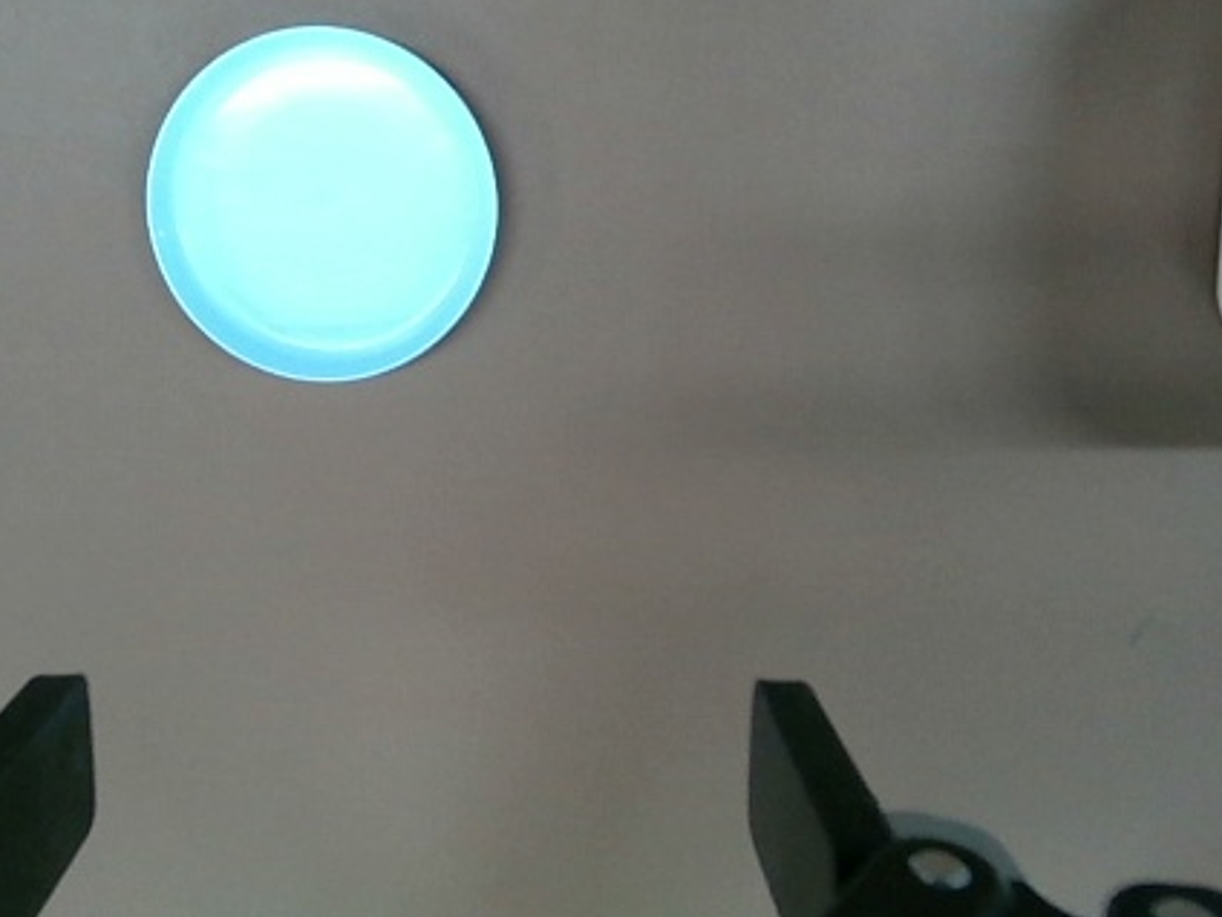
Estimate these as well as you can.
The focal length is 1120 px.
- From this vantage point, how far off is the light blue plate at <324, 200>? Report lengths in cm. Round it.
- 59 cm
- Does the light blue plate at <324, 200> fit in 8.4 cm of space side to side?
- no
